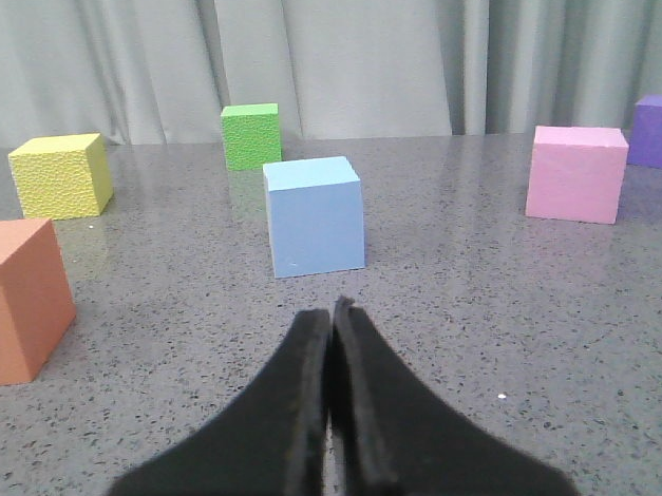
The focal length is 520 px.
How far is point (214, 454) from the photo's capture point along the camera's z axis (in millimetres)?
63

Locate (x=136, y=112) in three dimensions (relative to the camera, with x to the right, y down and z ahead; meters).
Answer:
(-0.257, -0.180, 0.681)

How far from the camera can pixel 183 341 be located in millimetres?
279

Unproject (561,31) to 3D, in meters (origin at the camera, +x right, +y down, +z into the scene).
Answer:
(0.294, -0.277, 0.654)

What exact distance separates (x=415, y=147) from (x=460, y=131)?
10.1cm

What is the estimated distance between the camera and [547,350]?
0.257 metres

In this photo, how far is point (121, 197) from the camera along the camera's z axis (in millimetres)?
499

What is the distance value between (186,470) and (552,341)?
241 mm

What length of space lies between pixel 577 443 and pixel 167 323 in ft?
0.686

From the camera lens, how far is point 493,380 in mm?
239

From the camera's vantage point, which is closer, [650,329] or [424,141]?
[650,329]

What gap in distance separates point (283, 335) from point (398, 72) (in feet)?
1.519

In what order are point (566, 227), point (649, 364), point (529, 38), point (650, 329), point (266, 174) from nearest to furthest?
point (649, 364), point (650, 329), point (266, 174), point (566, 227), point (529, 38)

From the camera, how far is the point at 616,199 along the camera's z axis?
1.246ft

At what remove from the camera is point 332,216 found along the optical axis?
1.062 ft

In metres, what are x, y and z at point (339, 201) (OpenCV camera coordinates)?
(0.005, -0.029, 0.320)

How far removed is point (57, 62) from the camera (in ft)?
2.133

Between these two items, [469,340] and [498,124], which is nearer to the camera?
[469,340]

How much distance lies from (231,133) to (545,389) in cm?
41.2

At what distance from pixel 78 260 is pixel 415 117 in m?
0.445

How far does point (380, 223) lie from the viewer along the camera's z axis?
412 millimetres

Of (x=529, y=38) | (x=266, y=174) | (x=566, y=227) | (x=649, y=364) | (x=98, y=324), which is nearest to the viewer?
(x=649, y=364)

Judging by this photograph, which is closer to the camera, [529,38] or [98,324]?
[98,324]
